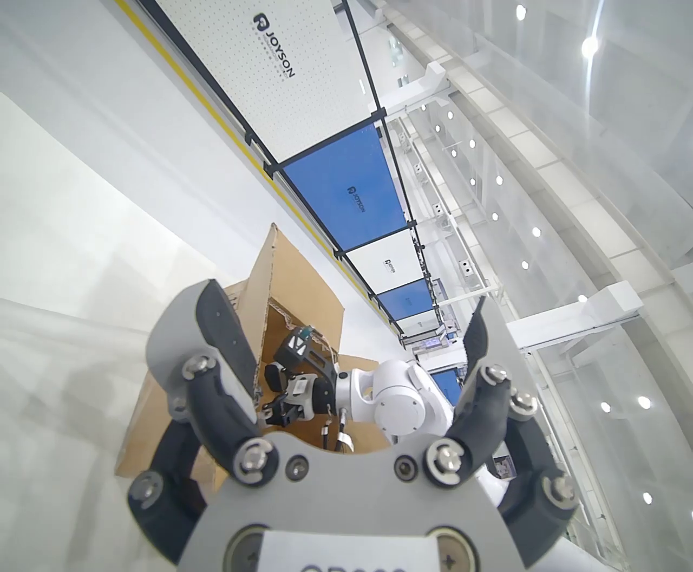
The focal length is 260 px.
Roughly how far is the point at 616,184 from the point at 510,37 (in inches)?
125.96

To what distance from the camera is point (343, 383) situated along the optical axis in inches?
15.80

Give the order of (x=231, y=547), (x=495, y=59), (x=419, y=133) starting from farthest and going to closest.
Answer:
1. (x=419, y=133)
2. (x=495, y=59)
3. (x=231, y=547)

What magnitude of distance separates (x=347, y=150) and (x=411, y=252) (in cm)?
158.7

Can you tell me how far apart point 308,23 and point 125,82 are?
3.563 feet

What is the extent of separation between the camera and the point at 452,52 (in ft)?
17.89

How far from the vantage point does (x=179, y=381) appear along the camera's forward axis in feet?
0.26

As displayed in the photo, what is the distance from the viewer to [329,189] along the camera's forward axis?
2.49 meters

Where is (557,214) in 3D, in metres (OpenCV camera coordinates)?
(3.842, -1.337, 4.658)

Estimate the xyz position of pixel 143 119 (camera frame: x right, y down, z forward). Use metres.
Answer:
(-1.001, -0.802, 1.173)

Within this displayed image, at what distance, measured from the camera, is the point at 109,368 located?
318 millimetres

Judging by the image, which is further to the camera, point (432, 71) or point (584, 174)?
point (432, 71)

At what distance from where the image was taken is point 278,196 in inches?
88.49

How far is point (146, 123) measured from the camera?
1186 millimetres

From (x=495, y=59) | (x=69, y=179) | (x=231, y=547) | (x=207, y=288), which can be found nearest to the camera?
(x=231, y=547)

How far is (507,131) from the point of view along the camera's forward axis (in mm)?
4821

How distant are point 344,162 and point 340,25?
0.92m

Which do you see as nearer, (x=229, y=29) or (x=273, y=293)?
(x=273, y=293)

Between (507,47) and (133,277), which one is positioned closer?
(133,277)

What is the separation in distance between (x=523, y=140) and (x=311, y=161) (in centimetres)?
466.2

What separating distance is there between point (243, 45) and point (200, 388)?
2174 mm

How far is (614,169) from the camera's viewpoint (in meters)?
3.60

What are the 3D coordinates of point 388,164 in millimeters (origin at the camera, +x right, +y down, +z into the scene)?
(357, -1164, 2447)
